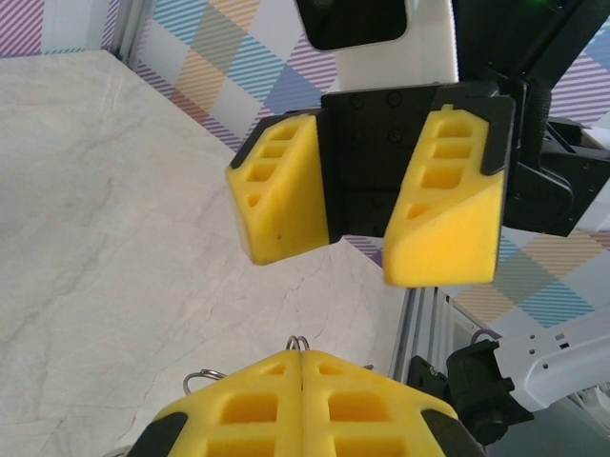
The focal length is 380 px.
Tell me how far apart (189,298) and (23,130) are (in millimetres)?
299

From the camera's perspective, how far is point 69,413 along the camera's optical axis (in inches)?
11.79

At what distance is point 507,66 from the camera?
0.614ft

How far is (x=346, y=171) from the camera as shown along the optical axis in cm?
17.4

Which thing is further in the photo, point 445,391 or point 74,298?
point 445,391

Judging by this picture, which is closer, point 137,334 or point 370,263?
point 137,334

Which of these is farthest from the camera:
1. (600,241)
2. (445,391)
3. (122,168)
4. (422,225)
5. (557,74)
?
(600,241)

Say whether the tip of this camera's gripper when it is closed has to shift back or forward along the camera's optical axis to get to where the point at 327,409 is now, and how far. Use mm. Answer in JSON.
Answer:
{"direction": "back", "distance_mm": 28}

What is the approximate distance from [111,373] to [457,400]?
35.6 cm

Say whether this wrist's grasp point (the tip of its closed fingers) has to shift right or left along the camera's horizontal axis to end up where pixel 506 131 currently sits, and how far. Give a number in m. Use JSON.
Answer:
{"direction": "right", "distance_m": 0.060}

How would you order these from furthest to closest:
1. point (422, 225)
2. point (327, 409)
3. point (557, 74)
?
point (557, 74) > point (422, 225) > point (327, 409)

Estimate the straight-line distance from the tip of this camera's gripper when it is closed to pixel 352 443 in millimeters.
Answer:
35

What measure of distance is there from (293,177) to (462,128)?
5.8 cm

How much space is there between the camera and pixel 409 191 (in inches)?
4.00

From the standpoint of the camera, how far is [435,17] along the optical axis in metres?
0.13

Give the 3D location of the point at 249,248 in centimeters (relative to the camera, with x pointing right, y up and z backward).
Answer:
(-1.5, -0.6, -11.5)

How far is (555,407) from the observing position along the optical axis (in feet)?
2.18

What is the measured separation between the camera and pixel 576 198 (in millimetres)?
220

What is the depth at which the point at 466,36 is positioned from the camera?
0.612 feet

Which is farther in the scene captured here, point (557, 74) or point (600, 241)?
point (600, 241)

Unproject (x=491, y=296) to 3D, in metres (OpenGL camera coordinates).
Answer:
(0.368, -0.128, -0.714)

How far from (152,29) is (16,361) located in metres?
0.64

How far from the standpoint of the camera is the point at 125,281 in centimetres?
40.2

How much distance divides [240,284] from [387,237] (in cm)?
40.8

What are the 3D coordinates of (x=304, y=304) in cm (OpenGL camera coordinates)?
(0.7, -10.4, -52.1)

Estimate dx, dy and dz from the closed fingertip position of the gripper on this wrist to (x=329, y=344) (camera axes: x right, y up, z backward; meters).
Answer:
(0.039, -0.117, -0.403)
